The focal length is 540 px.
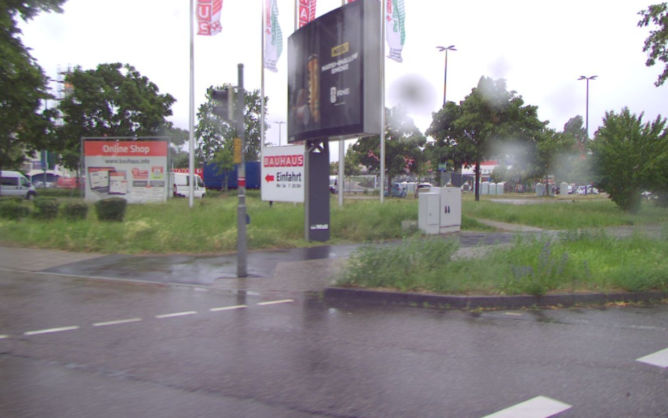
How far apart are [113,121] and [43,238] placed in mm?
26357

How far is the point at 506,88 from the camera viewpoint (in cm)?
2920

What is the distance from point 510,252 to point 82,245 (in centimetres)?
871

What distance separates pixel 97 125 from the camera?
31.2 meters

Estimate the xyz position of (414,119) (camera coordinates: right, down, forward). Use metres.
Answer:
(6.76, -7.25, 45.25)

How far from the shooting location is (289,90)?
14482mm

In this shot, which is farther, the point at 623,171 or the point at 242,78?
the point at 623,171

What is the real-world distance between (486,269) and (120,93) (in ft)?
90.5

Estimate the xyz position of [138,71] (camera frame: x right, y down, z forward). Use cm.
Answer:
(-1239, -837, 3361)

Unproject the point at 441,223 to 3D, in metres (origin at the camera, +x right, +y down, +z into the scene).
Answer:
(3.04, 0.39, 15.46)

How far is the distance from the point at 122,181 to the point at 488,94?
18.8 m

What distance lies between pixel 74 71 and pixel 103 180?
11.5 meters

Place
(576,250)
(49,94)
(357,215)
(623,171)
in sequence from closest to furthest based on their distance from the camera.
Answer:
(576,250) < (357,215) < (623,171) < (49,94)

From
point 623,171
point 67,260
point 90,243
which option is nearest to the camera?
point 67,260

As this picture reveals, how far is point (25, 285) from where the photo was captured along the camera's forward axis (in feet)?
26.3

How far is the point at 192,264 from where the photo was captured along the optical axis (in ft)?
32.6

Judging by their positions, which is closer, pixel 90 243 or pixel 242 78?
pixel 242 78

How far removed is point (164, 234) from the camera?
11880 mm

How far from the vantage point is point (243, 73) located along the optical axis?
9.04m

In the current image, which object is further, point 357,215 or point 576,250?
point 357,215

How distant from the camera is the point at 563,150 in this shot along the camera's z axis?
57.5 meters

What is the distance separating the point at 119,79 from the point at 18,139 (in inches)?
407

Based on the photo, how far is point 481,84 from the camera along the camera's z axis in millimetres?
29556
